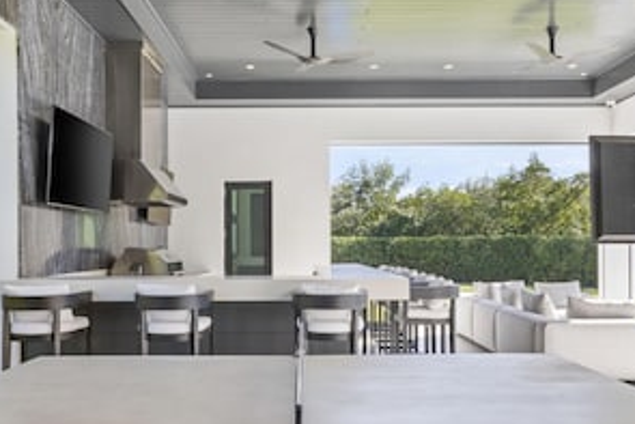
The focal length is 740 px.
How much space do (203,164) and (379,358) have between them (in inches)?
310

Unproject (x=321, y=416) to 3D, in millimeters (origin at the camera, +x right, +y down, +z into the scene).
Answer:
(10, 538, 1917)

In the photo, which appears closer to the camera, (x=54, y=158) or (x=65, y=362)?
(x=65, y=362)

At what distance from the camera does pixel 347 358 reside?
2.89m

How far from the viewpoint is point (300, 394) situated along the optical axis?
2.17 meters

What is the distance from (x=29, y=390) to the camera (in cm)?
228

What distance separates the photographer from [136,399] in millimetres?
2142

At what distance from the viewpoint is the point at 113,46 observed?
734 cm

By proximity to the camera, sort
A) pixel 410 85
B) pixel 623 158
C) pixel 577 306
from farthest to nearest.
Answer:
pixel 410 85, pixel 577 306, pixel 623 158

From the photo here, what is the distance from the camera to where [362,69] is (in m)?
9.28

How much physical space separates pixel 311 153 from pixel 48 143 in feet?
17.0

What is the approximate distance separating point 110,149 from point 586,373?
508cm

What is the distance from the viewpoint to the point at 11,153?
506 centimetres

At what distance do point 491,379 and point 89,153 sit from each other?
4.48m

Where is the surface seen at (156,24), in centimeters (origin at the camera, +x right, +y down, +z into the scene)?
(-156, -180, 716)

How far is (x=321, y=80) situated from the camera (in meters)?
9.83

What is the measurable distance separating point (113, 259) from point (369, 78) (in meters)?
4.21

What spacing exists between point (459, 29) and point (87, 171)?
3.97 metres

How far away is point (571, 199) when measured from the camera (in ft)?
45.4

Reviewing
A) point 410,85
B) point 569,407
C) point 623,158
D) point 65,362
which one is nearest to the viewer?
point 569,407

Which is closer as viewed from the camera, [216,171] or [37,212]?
[37,212]

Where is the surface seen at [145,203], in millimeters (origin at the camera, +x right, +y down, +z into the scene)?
(-1666, -78, 7095)

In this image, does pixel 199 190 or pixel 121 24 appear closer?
pixel 121 24
